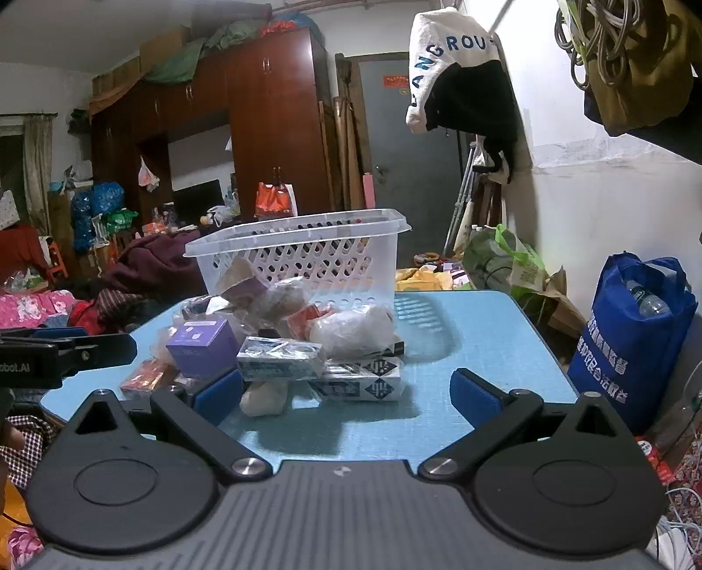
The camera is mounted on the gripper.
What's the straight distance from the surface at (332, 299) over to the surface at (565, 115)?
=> 91.4 centimetres
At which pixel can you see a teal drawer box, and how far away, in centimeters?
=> This image doesn't seem to have a teal drawer box in it.
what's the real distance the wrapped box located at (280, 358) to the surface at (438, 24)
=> 147.7 centimetres
